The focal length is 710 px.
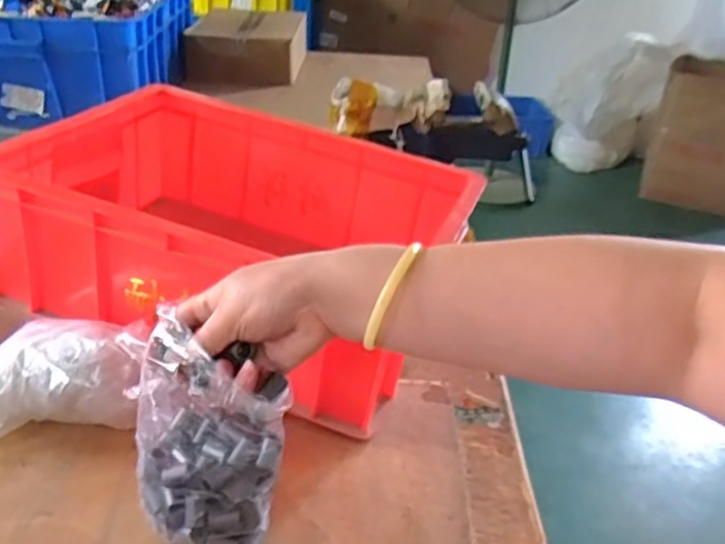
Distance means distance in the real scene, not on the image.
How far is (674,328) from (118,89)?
110.0cm

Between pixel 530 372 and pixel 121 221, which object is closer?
pixel 530 372

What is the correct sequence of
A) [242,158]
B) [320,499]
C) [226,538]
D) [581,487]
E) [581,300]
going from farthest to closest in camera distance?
[581,487] > [242,158] > [320,499] > [226,538] > [581,300]

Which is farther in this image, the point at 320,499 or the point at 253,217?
the point at 253,217

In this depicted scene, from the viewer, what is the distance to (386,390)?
0.629 meters

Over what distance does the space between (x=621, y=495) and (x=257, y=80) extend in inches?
47.38

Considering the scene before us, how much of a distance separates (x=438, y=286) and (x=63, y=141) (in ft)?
1.526

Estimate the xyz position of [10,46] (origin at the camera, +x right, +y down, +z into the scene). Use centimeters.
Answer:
(-58.2, -37.2, 115.8)

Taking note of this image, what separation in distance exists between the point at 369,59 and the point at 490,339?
1.613m

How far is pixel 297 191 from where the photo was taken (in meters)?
0.812

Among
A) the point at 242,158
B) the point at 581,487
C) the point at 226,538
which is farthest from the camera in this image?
the point at 581,487

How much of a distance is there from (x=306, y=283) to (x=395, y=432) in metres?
0.234

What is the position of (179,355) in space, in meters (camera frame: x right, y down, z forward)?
(-0.116, 0.053, 0.447)

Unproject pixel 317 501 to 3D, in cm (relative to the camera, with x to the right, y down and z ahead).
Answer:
(-3.3, 17.0, 52.2)

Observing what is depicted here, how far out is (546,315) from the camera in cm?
38.0

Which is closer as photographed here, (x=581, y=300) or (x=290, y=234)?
(x=581, y=300)

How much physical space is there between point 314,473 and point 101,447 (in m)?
0.172

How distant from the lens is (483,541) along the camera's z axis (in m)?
0.525

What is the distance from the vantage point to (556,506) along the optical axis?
1.507 metres

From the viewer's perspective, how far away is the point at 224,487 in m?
0.449

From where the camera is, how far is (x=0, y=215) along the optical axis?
1.971 ft

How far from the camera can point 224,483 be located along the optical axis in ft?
1.474

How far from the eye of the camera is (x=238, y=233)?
863 millimetres
